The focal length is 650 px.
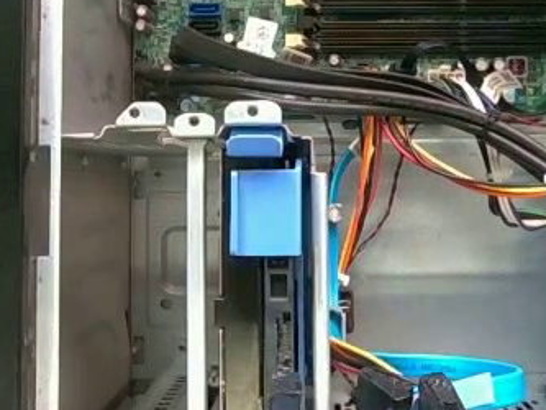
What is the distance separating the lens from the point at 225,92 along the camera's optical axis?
270mm

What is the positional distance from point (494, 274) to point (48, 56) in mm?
258

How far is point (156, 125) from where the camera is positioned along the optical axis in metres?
0.199

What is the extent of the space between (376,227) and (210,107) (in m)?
0.109

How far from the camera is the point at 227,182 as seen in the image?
7.93 inches

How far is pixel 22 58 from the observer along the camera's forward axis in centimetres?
18.6

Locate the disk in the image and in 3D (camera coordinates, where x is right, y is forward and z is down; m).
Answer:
(259,212), at (-0.004, 0.199, 0.002)

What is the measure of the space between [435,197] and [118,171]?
16.8cm

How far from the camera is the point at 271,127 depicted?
19.9 cm

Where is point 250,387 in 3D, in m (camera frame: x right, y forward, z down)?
(-0.007, 0.206, 0.056)

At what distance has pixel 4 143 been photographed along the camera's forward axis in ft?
0.612

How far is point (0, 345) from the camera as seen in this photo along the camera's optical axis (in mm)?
189

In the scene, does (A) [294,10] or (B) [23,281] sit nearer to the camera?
(B) [23,281]

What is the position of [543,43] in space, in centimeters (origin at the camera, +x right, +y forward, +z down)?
(14.1, 32.1, -8.4)

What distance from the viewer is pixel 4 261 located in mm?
188

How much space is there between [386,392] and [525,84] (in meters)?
0.224

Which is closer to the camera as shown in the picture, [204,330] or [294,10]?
[204,330]

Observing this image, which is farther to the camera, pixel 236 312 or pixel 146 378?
pixel 146 378
